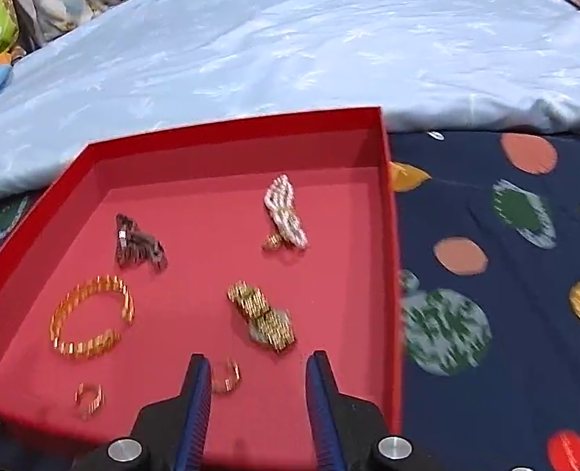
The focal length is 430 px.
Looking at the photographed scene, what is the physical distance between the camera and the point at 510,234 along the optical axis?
9.55 inches

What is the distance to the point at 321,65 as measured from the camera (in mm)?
414

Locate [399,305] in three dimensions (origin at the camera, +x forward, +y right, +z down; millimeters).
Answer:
(156, 41, 25)

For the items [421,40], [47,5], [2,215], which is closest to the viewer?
[2,215]

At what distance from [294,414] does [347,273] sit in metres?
0.089

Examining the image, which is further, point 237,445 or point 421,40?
point 421,40

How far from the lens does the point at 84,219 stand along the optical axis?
0.325 m

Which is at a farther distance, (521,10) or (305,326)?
(521,10)

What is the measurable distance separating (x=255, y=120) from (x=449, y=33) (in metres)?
0.326

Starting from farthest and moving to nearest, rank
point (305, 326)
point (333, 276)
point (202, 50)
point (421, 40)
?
point (202, 50), point (421, 40), point (333, 276), point (305, 326)

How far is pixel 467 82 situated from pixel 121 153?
0.303 meters

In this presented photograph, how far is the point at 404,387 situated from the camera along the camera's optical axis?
18.1cm

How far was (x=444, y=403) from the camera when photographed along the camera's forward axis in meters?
0.172

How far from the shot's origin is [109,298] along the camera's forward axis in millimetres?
256

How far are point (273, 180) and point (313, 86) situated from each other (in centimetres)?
11.2

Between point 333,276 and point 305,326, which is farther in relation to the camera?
point 333,276

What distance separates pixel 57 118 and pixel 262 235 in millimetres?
326

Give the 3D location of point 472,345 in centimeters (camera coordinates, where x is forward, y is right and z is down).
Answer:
(19.2, 8.9, 5.2)

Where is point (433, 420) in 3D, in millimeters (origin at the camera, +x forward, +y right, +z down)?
(167, 63, 78)

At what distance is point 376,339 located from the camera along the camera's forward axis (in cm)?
20.4

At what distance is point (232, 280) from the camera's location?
0.252m

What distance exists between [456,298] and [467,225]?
0.059 m

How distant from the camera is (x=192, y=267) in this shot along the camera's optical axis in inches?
10.48
